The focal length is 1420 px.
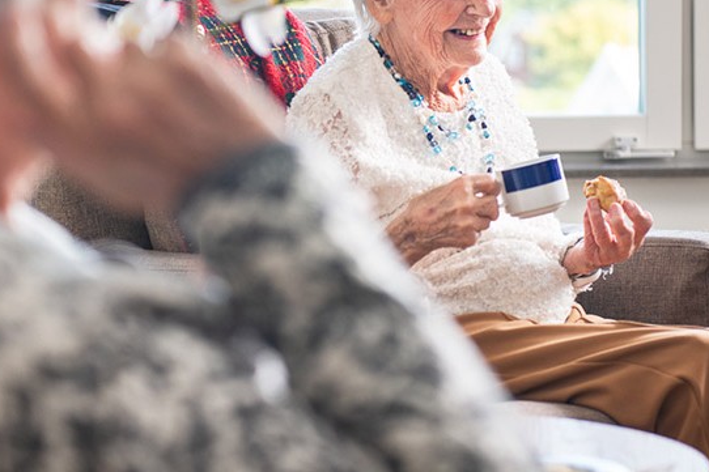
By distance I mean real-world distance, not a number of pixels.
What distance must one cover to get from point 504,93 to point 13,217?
2013 mm

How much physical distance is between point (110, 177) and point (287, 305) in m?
0.12

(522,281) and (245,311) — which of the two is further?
(522,281)

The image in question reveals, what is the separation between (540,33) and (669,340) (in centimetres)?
203

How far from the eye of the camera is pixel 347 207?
700mm

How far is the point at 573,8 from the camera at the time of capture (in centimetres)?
403

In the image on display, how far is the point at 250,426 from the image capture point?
2.07 feet

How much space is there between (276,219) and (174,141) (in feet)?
0.23

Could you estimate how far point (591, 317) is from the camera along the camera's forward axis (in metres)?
2.58

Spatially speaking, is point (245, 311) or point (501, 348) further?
point (501, 348)

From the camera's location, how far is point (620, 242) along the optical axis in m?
2.44

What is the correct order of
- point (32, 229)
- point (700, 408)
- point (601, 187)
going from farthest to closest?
1. point (601, 187)
2. point (700, 408)
3. point (32, 229)

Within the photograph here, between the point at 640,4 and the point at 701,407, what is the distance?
2.15 m

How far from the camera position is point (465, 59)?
254 cm

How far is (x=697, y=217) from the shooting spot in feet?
13.0

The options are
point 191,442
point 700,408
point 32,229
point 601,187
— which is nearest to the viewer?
point 191,442

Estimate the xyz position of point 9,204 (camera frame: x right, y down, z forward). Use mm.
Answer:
(-185, -17, 759)

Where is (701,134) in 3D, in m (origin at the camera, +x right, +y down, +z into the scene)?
(0.97, -0.29, 4.02)

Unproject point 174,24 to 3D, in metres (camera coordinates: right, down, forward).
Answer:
(-0.23, -0.27, 1.79)

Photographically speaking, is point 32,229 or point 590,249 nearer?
point 32,229

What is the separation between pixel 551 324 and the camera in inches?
91.5

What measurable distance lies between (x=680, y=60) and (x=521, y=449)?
3.46m

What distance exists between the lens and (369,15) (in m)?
2.60
